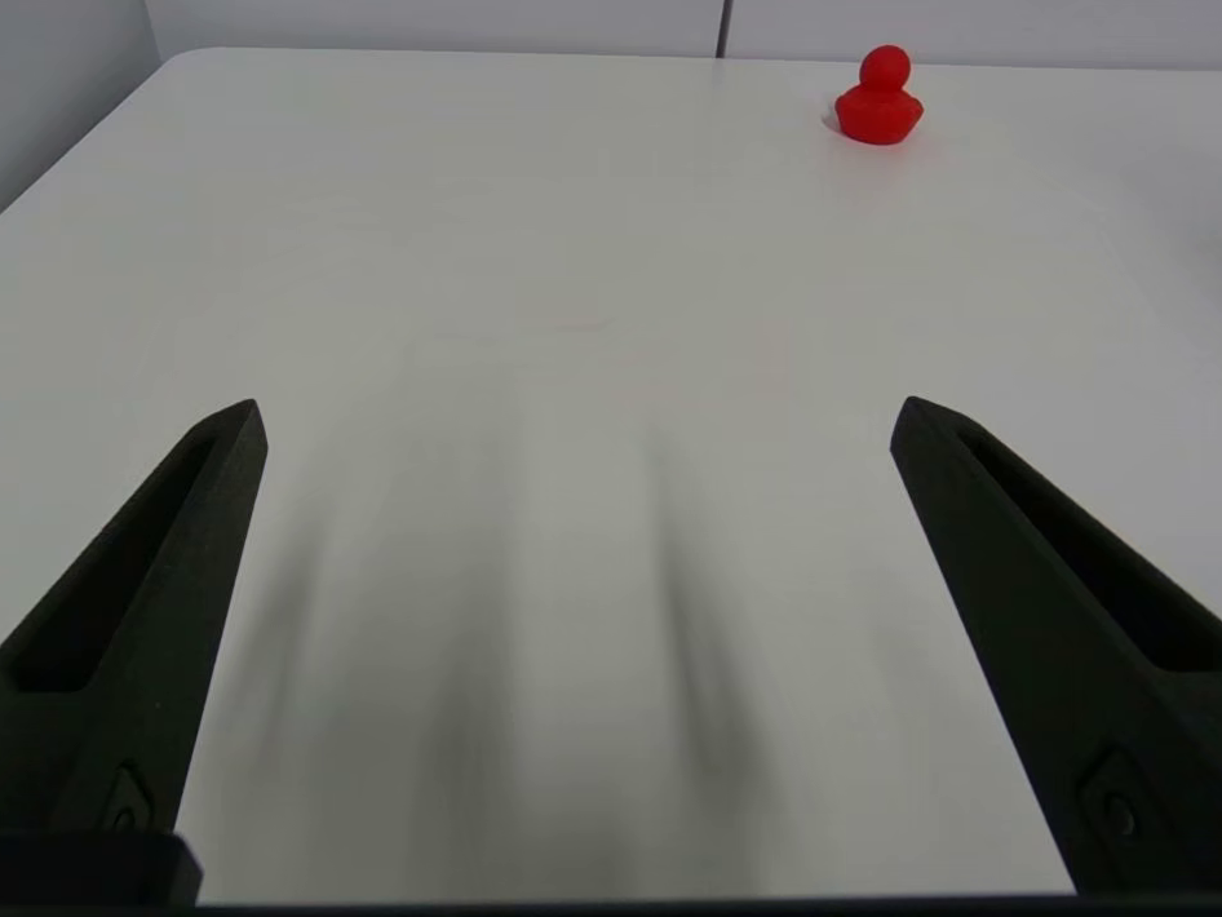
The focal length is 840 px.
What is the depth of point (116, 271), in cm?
35.2
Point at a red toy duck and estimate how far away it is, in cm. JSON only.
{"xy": [880, 111], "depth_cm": 45.5}
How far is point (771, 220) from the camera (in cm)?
39.5
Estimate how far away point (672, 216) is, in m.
0.398
